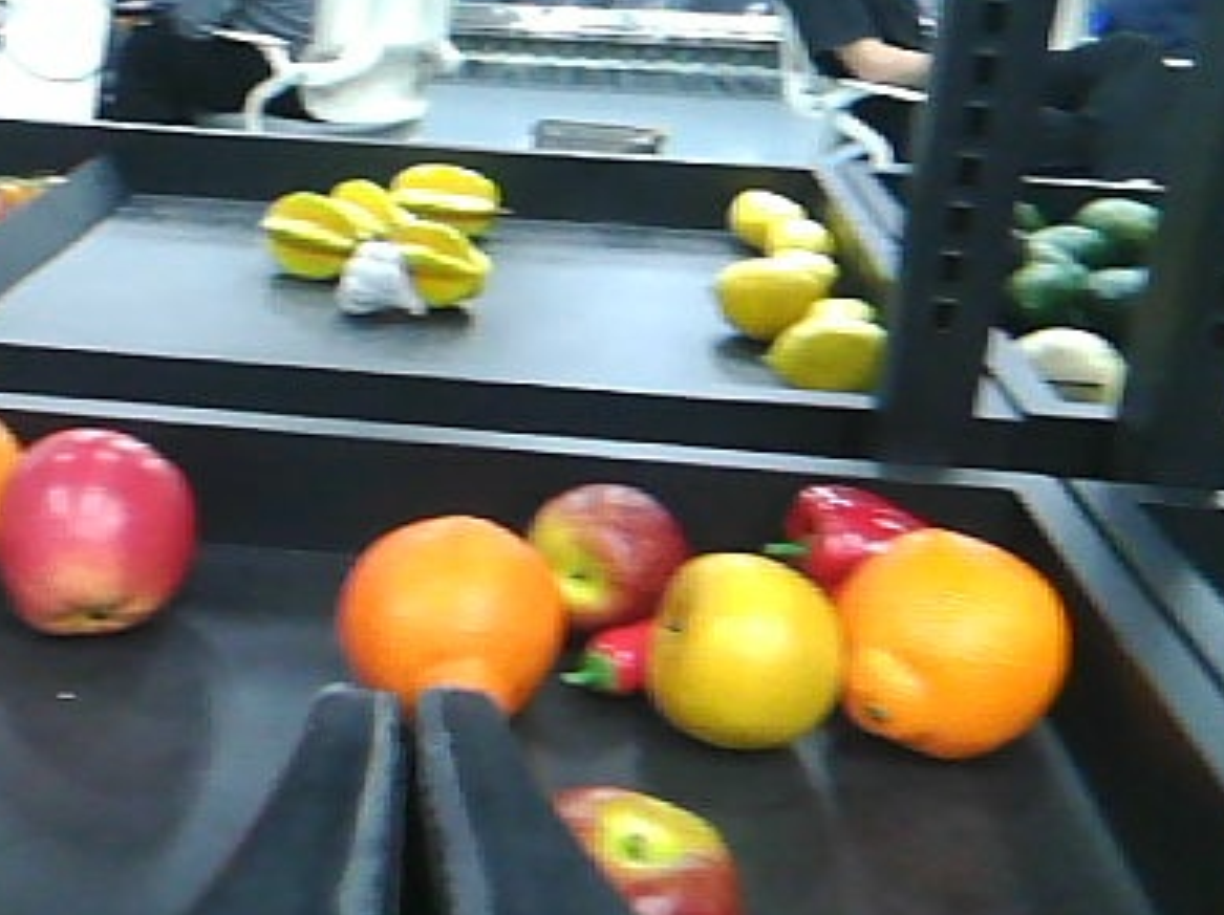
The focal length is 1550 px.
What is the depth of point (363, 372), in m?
0.923
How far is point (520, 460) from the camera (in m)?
0.816
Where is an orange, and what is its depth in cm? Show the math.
Location: (958, 630)
Opposite edges: (953, 532), (953, 756)
Apparent span = 756 - 532 = 224 px
Physical span ~ 9.5 cm
Distance from the camera = focal length * physical span / apparent span = 1550 * 9.5 / 224 = 65.7 cm
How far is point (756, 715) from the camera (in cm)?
64.1
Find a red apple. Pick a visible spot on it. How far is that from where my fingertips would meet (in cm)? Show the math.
Where the fingertips would meet: at (403, 805), depth ~ 12.0 cm
Red apple: at (99, 520), depth ~ 70.7 cm
Forward = object depth - fingertip depth = 70.7 - 12.0 = 58.7 cm
Right of the fingertips ~ -13.7 cm
Down from the fingertips ~ 1.7 cm
Straight-line distance = sqrt(forward**2 + right**2 + down**2) = sqrt(58.7**2 + (-13.7)**2 + 1.7**2) = 60.3 cm
